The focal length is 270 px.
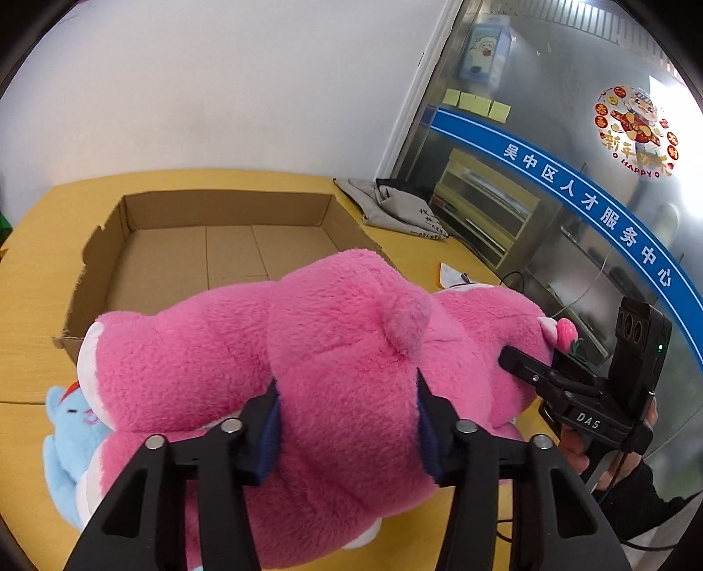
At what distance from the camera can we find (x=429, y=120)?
2.893 feet

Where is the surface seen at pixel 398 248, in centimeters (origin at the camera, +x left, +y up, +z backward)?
(-12.5, 13.5, -65.2)

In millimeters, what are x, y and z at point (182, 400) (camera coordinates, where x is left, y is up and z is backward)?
(73, -43, -98)

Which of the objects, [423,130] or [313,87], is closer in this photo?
[313,87]

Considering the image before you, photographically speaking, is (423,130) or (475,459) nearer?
(475,459)

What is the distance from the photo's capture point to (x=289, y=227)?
544mm

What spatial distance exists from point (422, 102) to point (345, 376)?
1149mm

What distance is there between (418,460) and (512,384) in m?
0.12

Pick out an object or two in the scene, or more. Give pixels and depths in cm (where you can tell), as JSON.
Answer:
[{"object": "open cardboard box", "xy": [220, 211], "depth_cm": 44.9}, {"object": "blue plush", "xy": [70, 430]}, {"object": "yellow table", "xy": [40, 228]}]

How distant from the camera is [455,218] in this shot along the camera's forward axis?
0.91 meters

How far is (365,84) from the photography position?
2.372 ft

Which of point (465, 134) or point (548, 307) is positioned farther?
point (465, 134)

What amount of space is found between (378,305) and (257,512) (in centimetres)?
10.2

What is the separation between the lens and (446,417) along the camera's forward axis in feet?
0.28

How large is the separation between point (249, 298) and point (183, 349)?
4.2cm

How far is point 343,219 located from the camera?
0.51 m

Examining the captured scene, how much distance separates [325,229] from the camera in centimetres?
57.5

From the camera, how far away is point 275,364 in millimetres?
110
